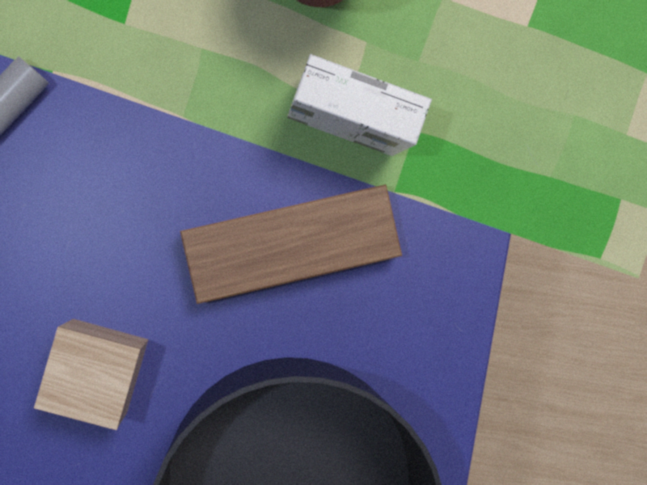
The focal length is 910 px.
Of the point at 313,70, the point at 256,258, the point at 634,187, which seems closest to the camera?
the point at 313,70

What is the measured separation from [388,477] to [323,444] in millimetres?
50

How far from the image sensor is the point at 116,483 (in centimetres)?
59.6

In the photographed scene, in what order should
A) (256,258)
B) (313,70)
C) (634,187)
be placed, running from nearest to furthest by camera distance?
1. (313,70)
2. (256,258)
3. (634,187)

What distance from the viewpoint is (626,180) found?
624 mm

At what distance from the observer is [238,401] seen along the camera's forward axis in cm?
59.9

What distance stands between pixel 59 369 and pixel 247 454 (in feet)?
0.451

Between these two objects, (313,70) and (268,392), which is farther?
(268,392)

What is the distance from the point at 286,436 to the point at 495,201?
0.691ft

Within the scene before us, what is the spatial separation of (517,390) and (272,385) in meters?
0.756

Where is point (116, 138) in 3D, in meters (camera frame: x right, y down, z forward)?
(-0.135, -0.068, 0.593)

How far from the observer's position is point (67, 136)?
1.936ft

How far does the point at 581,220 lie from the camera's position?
0.621 metres

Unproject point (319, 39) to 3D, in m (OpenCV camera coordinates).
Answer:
(-0.003, -0.135, 0.604)

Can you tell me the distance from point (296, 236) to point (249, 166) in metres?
0.061

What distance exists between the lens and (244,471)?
60.0cm

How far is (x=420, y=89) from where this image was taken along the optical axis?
0.610 m

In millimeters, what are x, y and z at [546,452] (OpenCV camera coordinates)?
(316, 297, 1287)

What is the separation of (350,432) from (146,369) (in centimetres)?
14.1

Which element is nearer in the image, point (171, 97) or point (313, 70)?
point (313, 70)

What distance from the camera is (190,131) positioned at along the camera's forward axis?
23.51 inches

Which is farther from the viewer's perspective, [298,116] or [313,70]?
[298,116]

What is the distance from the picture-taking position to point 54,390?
0.543m
